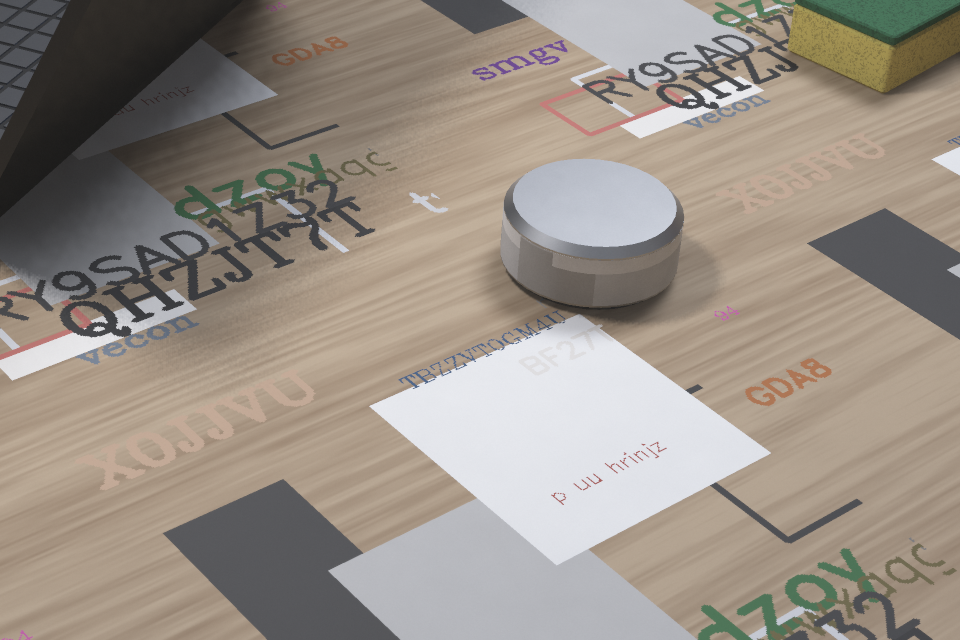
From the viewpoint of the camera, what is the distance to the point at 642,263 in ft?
3.073

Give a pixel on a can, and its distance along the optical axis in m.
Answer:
[591, 233], 0.938 m

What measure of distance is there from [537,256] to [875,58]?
291 millimetres

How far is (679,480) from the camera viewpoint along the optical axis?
85.3 centimetres

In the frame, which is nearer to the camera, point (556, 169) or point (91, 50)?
point (91, 50)

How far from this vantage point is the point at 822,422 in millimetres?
890

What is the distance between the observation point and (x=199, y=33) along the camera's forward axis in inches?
44.70

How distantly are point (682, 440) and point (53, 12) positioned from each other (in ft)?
1.530

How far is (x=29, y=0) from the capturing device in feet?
3.740

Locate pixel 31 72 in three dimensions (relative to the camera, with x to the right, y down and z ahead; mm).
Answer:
(-235, -130, 1074)

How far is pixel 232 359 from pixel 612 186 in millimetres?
202

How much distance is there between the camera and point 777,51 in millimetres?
1169

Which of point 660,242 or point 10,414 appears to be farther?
point 660,242

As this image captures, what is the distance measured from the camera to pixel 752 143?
3.552 ft

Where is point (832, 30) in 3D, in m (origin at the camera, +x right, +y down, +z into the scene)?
(0.196, -0.161, 1.140)

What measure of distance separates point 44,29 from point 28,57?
3.2cm

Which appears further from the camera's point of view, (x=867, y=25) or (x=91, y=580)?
(x=867, y=25)

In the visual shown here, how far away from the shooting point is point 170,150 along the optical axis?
1.043 metres
